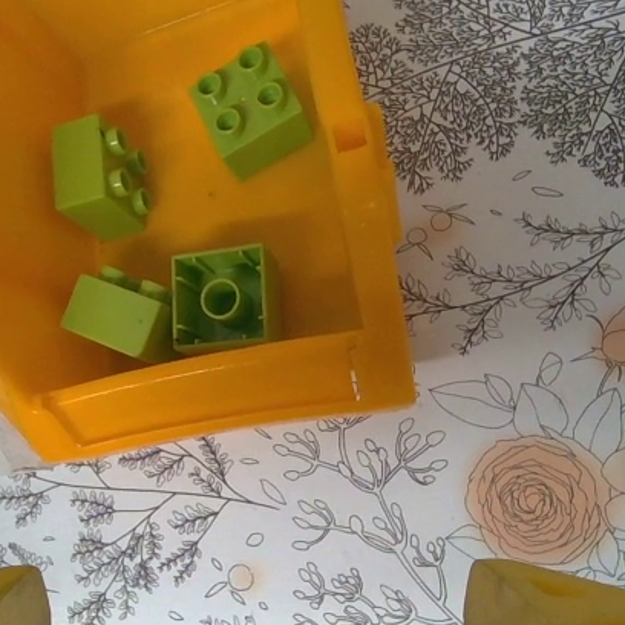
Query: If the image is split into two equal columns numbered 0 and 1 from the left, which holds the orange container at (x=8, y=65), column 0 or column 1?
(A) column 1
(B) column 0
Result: (B)
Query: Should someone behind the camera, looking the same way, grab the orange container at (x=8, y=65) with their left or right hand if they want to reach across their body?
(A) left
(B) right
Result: (B)
